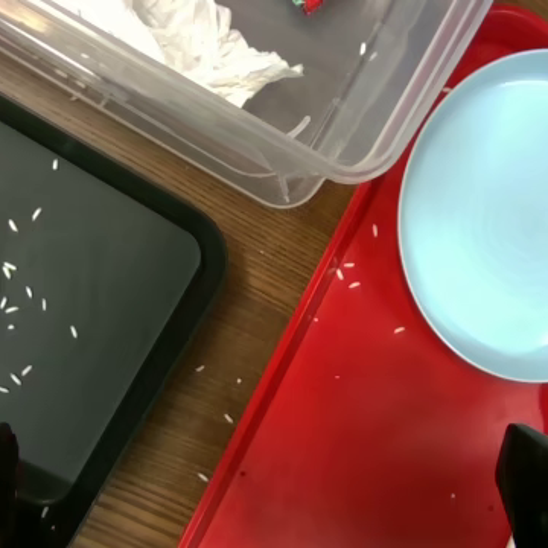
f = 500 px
Between the black tray seen at 117,253 and the plate seen at 544,213, which sits farther from the robot's fingertips?
Answer:
the plate
Moving left or right — which one takes the gripper away from the red tray seen at 358,465?
Answer:
left
As seen in the frame, should the red tray seen at 358,465 be carried up or down to reach the black tray seen at 117,253?
Answer:
up
